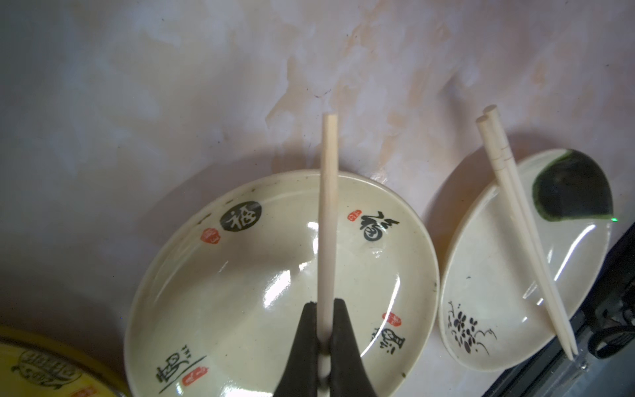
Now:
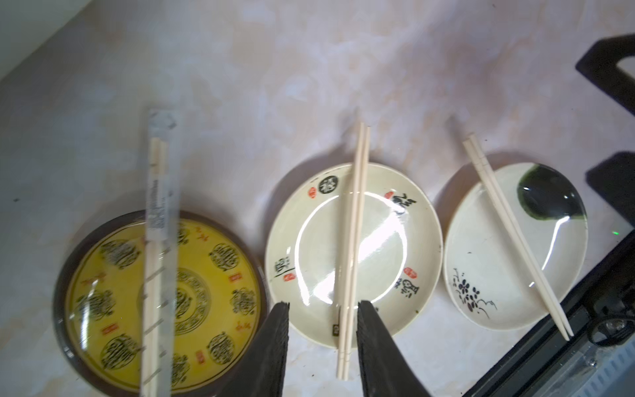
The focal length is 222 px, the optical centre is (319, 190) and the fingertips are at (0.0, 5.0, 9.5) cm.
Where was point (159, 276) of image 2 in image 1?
out of view
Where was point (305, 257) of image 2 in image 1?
[219, 337]
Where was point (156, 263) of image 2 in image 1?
out of view
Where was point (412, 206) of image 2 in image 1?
[392, 228]
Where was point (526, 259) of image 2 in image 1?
[539, 275]
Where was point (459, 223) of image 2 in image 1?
[461, 243]
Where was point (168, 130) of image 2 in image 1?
out of view
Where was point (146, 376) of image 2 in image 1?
out of view
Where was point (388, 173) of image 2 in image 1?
[353, 184]
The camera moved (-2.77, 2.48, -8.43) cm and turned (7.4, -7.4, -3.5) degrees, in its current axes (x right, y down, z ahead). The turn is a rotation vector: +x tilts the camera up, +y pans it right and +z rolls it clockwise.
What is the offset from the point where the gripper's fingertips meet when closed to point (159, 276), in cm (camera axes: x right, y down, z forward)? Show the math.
Same point in image 1: out of view, so can't triangulate
Estimated depth ~ 15.8 cm
Right of the camera ~ -11.4 cm
Down from the camera ~ 5.7 cm
Offset = (right, down, depth) - fingertips = (-11.4, 5.7, 15.8) - (0.0, 5.0, 9.5) = (-11.4, 0.7, 6.3) cm
Between the fingers? no
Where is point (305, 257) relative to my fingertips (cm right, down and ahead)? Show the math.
Same point in image 1: (219, 337)
Lens distortion: small
Corrected for the turn = (219, 337) rotated by (-7.4, 7.4, 3.5) degrees = (234, 367)
Parallax in y = 367 - 257 = 110 px
Pixels from centre = 367 - 190 = 177 px
Depth = (focal length * move down - pixels from centre * move ahead) / parallax = (222 * 2.48 - 177 * (-8.43)) / 110 = (550.56 - (-1492.11)) / 110 = 2042.67 / 110 = 18.6 cm
Right of the camera ~ -1.2 cm
Down from the camera ~ 5.3 cm
Offset = (right, down, depth) - fingertips = (-1.2, 5.3, 18.6) - (0.0, 5.0, 9.5) = (-1.2, 0.3, 9.1) cm
Between the fingers? no
